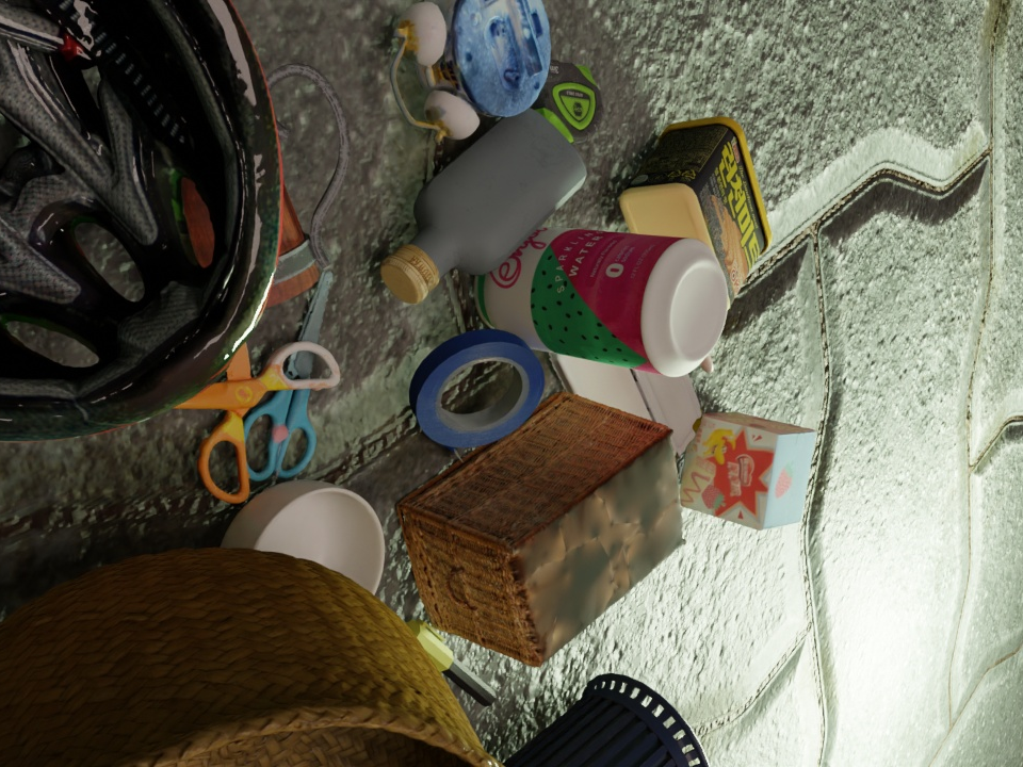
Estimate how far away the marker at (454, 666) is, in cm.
74.4
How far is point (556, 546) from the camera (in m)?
0.664
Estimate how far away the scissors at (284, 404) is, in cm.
60.2
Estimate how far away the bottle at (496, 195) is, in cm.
64.8
